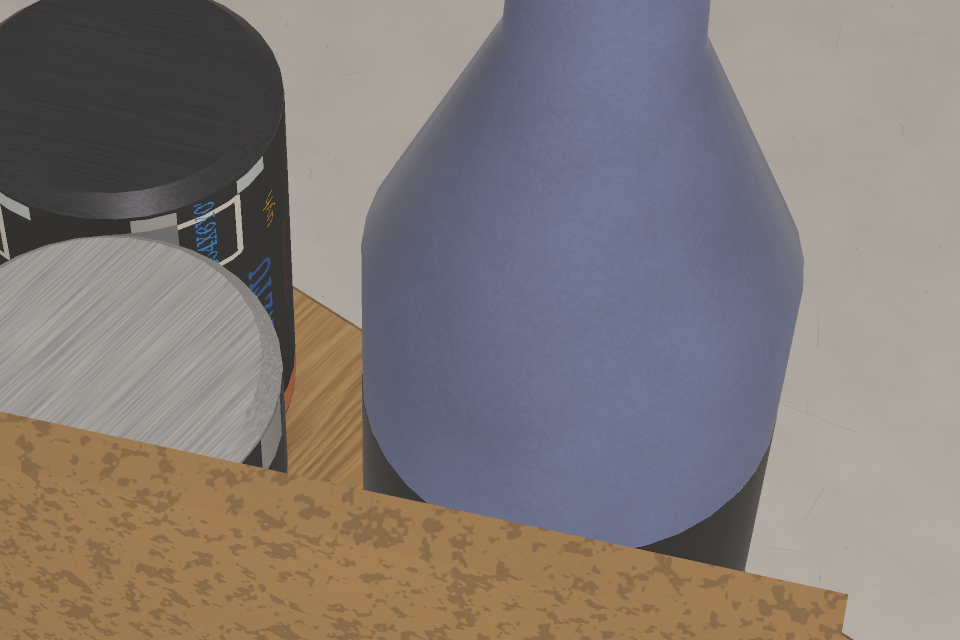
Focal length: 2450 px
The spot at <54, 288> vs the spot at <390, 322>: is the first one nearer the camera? No
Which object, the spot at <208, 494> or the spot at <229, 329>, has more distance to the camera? The spot at <229, 329>
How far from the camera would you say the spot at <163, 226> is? 53.2 cm
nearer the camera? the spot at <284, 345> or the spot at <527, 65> The spot at <527, 65>
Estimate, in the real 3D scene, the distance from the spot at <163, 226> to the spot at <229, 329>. 4.0 cm
